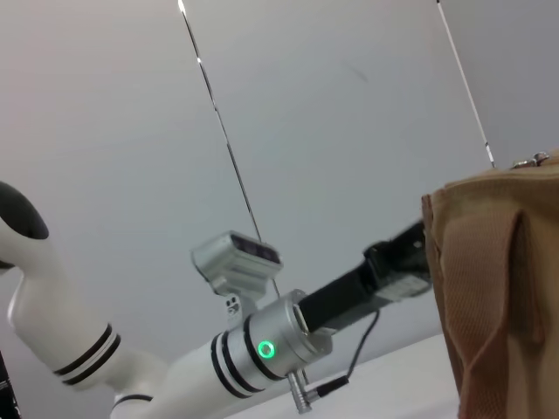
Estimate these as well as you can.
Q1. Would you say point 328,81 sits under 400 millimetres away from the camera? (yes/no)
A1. No.

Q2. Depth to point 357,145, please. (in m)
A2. 0.818 metres.

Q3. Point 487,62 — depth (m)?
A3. Point 487,62 sits about 0.789 metres away.

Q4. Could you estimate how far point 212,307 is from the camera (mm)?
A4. Estimated at 766 millimetres.

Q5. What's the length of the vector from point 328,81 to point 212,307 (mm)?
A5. Close to 385 millimetres.

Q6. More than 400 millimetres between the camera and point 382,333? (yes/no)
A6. Yes.

